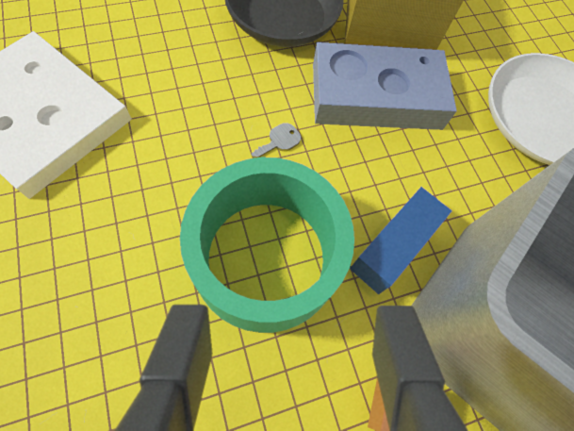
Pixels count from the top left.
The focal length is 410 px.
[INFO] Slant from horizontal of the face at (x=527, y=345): 0 deg
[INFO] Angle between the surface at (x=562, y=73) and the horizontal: 51 deg
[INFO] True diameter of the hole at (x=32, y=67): 1.2 cm
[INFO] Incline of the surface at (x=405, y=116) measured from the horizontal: 90 deg
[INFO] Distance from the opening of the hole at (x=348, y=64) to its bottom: 0.5 cm
